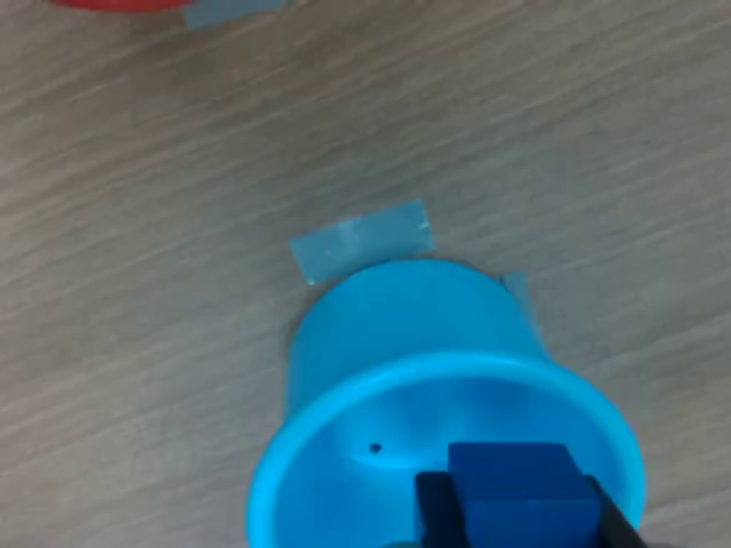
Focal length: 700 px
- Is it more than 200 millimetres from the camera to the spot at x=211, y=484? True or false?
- True.
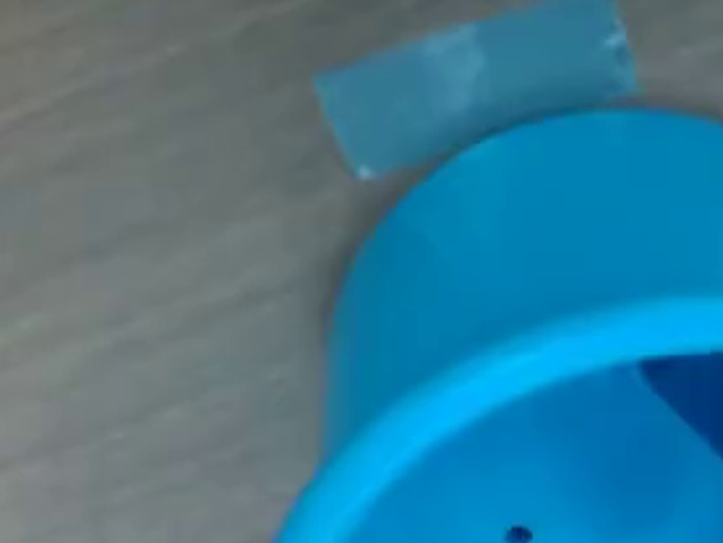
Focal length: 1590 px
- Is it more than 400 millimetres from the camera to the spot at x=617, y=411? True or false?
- False.
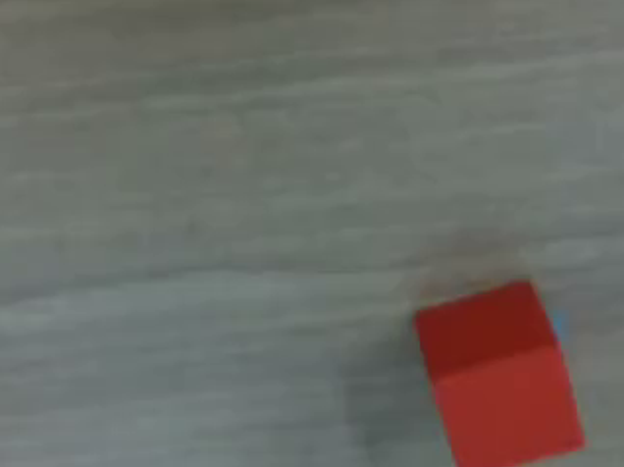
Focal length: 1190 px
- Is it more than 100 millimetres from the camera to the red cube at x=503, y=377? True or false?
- True.
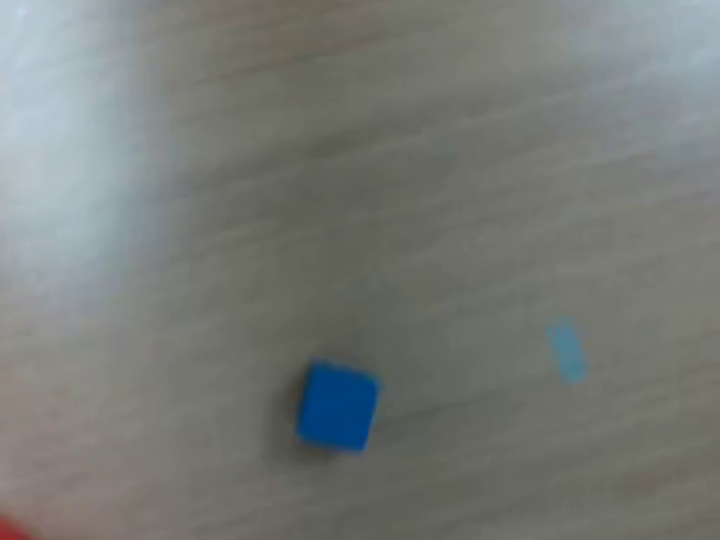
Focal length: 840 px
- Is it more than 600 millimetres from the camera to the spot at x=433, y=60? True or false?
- False.
